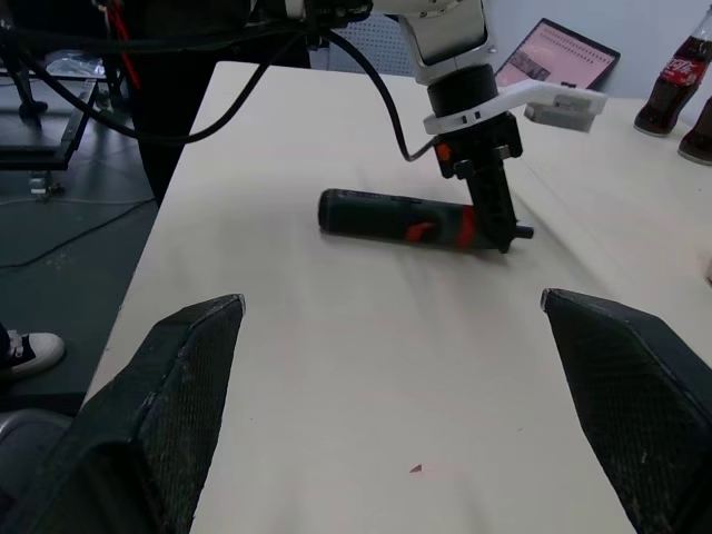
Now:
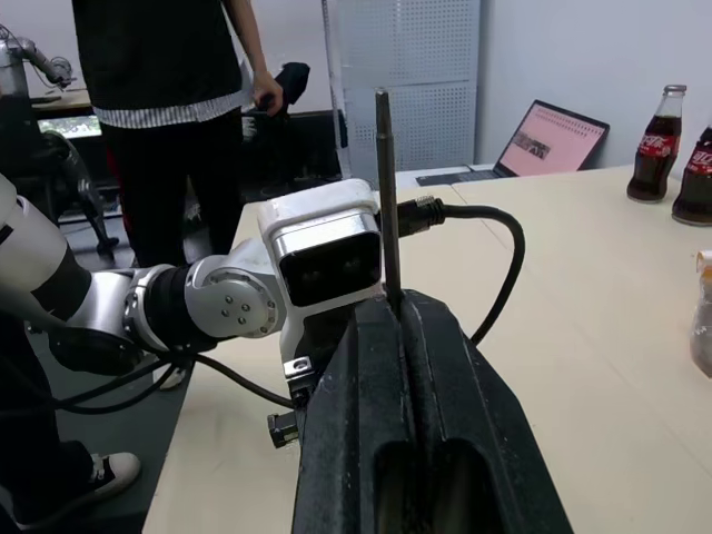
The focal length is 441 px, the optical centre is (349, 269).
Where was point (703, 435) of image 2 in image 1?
out of view
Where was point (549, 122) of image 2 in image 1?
[553, 45]
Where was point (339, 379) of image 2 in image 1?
on the gripper
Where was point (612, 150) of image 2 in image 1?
[617, 81]
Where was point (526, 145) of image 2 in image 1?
[525, 66]
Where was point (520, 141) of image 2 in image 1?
[518, 62]
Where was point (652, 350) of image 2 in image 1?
[667, 269]
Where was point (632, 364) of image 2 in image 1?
[648, 278]
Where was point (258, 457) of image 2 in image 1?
hidden
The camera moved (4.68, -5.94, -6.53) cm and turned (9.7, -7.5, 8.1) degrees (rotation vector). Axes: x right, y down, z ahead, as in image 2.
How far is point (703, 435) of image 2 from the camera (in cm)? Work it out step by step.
In image 1: out of view, so can't triangulate
Depth by eye ≈ 33.0 cm
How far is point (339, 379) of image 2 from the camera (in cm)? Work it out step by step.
In image 1: it moves with the camera, so can't triangulate
Depth by eye ≈ 6.9 cm
